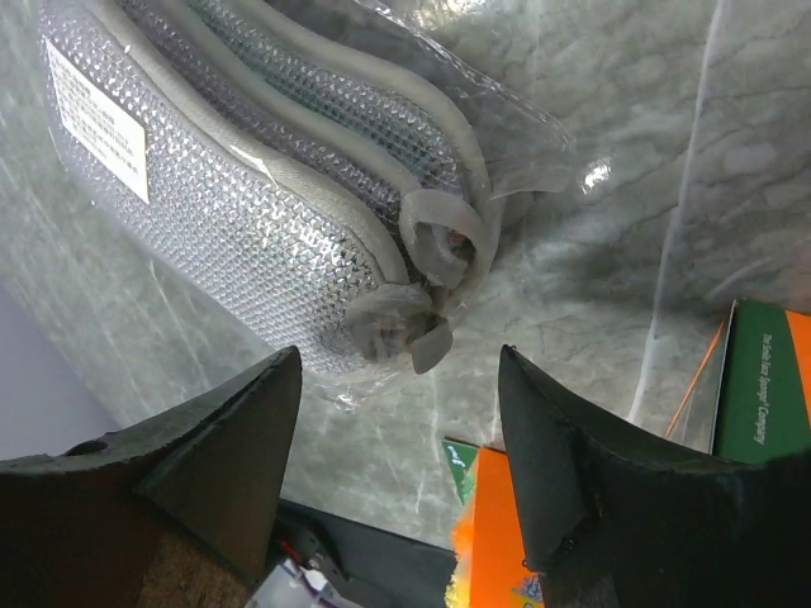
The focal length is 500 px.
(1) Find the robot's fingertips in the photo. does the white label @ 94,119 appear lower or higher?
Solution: In the photo, the white label @ 94,119 appears higher than the robot's fingertips.
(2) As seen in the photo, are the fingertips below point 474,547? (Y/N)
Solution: N.
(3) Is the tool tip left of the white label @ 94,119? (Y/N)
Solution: N
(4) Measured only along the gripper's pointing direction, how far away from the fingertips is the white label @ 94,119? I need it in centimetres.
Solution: The white label @ 94,119: 4.9 cm.
